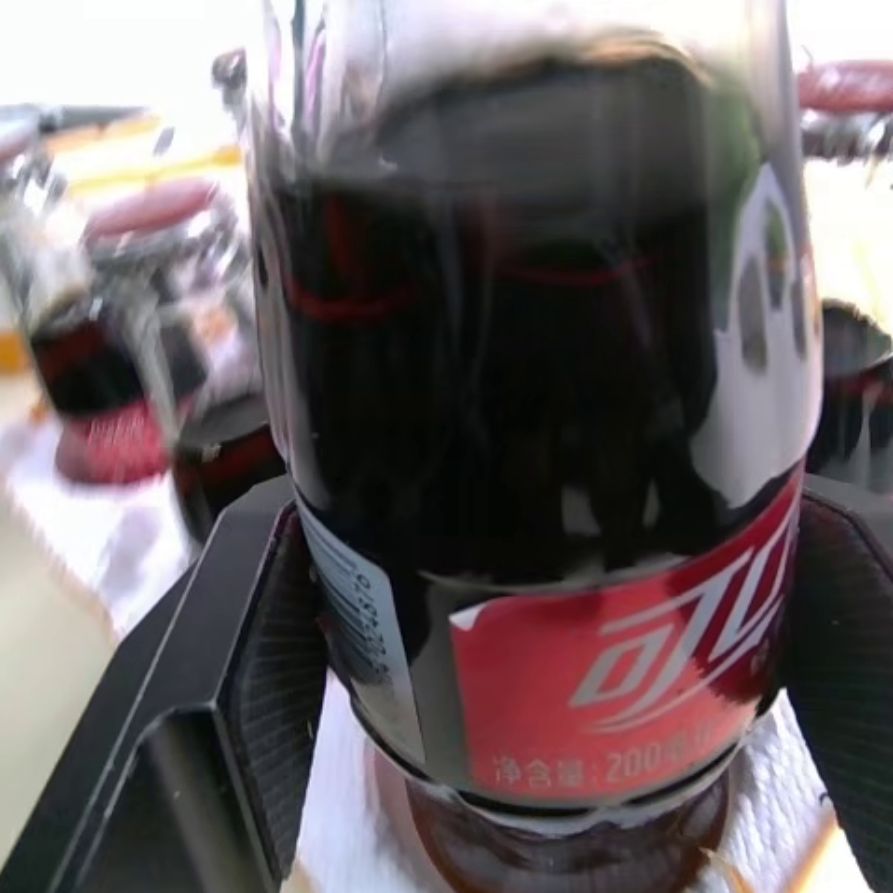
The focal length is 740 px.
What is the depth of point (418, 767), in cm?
7.4
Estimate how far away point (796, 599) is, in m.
0.08
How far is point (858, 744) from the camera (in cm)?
6.7
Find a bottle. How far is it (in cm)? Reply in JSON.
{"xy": [547, 610], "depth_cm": 5.7}
